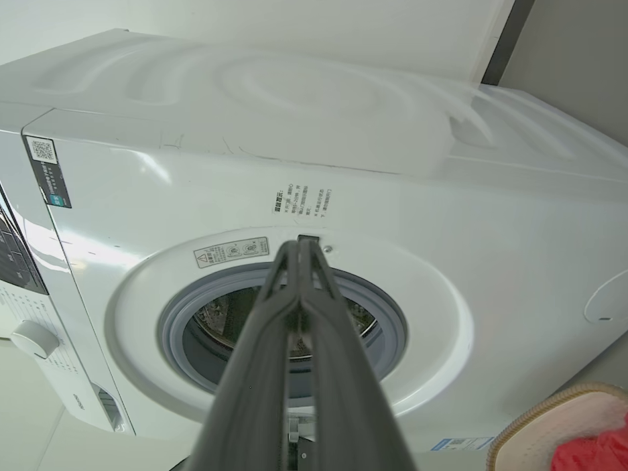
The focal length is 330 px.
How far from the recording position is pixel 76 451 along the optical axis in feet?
3.054

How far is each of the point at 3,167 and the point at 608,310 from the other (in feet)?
2.209

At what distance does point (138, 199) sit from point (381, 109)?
1.057ft

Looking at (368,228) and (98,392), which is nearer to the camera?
(368,228)

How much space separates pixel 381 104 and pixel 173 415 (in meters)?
0.598

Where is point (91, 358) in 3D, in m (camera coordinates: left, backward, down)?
(0.310, -0.442, 0.172)

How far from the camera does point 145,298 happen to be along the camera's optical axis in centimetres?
38.6

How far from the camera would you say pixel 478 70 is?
2.658 feet

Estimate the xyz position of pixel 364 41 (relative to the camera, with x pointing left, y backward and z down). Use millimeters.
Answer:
(-118, -762, -448)

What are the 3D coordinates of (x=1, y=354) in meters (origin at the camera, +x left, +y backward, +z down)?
(1.132, -1.106, 0.434)

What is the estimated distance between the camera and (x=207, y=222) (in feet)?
0.990

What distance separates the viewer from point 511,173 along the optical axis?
0.331 m

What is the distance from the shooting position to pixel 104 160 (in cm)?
26.0

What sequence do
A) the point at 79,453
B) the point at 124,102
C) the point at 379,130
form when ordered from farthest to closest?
the point at 79,453, the point at 379,130, the point at 124,102

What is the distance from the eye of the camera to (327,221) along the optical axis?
30.7 cm

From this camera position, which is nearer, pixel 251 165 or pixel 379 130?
pixel 251 165

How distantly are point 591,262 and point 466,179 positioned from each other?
194mm

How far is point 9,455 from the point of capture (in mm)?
897

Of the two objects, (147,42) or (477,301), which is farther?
(147,42)

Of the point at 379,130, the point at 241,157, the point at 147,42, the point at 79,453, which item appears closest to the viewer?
the point at 241,157

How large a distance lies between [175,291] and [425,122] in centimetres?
37.4

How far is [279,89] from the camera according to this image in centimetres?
44.0

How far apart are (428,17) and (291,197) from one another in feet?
2.276
